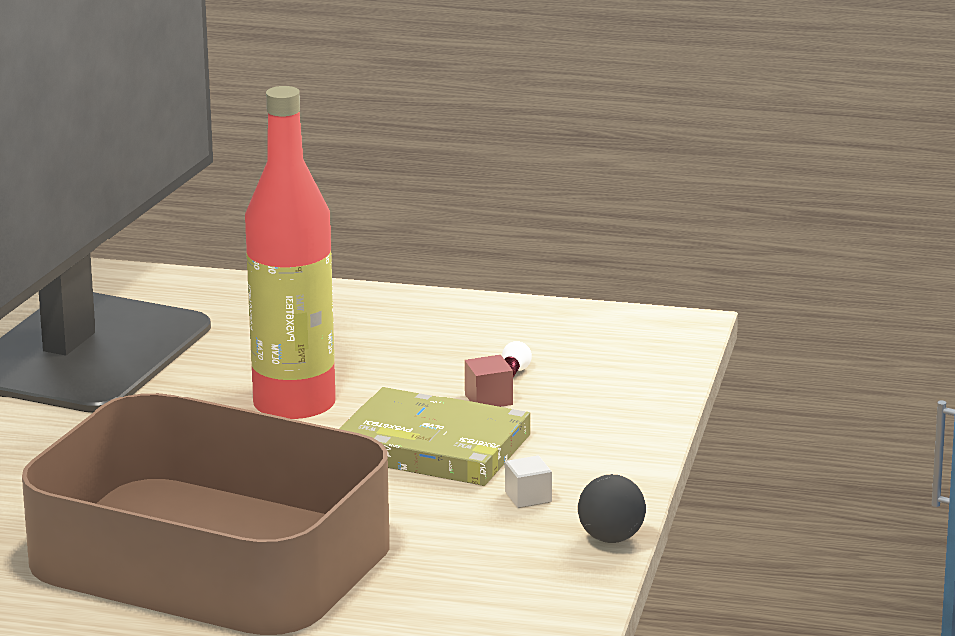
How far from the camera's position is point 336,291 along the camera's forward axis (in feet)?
10.121

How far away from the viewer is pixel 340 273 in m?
5.425

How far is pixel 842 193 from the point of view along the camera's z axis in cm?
573.4

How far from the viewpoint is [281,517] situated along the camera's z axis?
2.656m

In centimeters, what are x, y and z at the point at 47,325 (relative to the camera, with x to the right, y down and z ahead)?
(-40.2, 0.7, 292.9)

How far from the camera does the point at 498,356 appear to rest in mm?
2865

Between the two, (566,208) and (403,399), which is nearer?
(403,399)

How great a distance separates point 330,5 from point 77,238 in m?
3.860

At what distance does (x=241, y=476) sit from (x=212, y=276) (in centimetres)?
47.4

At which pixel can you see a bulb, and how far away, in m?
[517, 356], 2.898 m

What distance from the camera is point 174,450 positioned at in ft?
8.879

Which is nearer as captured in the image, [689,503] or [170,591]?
[170,591]

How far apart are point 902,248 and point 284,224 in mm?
2897

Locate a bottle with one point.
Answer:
[289,275]

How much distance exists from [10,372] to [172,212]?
2.792 metres

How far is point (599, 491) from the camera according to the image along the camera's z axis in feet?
8.500

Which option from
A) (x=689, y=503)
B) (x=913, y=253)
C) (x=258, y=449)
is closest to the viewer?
(x=258, y=449)

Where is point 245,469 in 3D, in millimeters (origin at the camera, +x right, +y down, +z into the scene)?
(-199, 130, 2680)

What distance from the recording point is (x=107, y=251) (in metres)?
5.520
